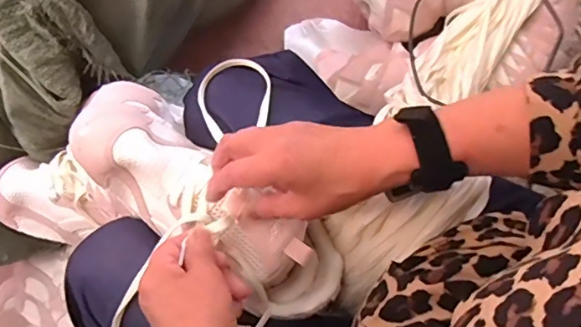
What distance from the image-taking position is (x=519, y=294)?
9.52 inches

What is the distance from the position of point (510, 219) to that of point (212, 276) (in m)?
0.237

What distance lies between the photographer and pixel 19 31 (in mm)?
489

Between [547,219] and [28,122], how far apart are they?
1.635 ft

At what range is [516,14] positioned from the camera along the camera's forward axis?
79.1cm

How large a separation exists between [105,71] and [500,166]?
41.2 cm

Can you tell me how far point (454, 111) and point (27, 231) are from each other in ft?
1.636

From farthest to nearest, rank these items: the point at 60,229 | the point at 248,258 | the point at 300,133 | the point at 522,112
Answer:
the point at 60,229 > the point at 248,258 > the point at 300,133 > the point at 522,112

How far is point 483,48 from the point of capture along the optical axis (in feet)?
2.563

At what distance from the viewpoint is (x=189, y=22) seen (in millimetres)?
736

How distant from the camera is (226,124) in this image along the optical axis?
0.451 m

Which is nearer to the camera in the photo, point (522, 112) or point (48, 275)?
point (522, 112)

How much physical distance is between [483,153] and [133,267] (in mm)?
291

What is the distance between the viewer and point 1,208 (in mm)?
582

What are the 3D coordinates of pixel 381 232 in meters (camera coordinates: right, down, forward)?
(0.076, 0.057, 0.425)

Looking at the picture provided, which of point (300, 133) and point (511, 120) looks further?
point (300, 133)

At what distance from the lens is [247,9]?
93.7 cm

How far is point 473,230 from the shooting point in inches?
15.76

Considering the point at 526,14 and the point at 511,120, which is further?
the point at 526,14

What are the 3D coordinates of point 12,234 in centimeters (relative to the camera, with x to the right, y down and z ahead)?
(-32.8, 8.4, 60.6)

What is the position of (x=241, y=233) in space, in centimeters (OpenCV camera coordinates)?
(-3.9, 5.6, 41.1)

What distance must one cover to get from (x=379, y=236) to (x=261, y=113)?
148 millimetres

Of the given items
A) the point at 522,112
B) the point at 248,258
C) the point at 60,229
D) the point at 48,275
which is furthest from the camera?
the point at 48,275
